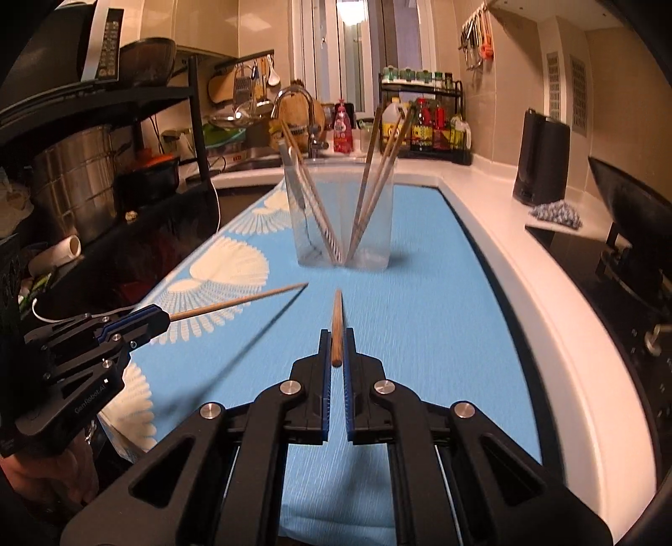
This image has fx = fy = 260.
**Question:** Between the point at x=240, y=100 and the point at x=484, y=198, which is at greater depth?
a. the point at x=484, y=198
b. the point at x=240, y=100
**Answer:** b

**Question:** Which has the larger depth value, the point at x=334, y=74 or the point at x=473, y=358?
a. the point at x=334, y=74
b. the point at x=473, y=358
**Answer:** a

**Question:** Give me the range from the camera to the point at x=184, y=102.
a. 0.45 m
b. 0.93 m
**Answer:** b

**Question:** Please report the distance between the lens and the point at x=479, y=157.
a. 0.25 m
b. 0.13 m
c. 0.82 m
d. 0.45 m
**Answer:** c

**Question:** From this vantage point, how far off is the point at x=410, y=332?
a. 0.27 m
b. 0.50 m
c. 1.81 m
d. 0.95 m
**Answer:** a

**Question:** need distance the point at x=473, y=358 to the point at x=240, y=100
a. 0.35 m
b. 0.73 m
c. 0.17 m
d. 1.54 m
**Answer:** d

